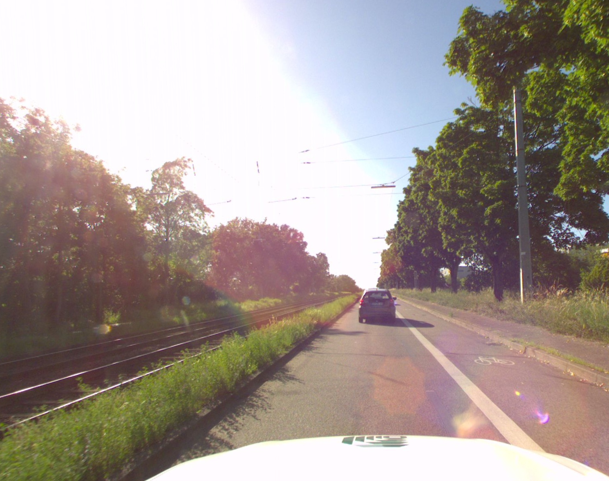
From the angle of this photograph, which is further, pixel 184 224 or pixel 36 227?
pixel 184 224

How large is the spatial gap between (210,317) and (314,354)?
54.6 feet

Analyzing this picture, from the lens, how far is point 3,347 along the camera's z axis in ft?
39.1

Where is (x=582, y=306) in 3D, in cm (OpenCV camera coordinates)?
(718, 164, 911)

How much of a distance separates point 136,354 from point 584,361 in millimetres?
10691

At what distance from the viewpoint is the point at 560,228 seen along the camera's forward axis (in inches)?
728

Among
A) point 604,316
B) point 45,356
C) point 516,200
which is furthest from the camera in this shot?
point 516,200

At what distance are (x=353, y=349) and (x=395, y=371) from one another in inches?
111

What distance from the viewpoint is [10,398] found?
6.85 m

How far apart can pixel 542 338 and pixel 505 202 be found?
10079mm

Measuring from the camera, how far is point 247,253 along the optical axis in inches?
2580

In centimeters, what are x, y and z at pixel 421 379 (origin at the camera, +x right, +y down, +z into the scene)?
(192, 223, 602)

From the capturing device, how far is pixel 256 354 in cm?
752

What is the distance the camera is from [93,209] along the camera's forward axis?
27706 mm

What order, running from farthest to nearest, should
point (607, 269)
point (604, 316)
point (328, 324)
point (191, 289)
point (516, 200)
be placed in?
1. point (191, 289)
2. point (607, 269)
3. point (516, 200)
4. point (328, 324)
5. point (604, 316)

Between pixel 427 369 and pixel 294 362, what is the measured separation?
8.94ft

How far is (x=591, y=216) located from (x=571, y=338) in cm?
1089

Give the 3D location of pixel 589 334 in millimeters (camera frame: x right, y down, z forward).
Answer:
(6912, 2204, 8460)

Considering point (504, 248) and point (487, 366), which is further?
point (504, 248)

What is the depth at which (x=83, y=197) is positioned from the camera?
24.5 m

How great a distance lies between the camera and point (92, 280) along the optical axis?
25963 mm

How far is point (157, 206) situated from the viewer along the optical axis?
30.2 metres

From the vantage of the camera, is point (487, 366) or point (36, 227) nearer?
point (487, 366)
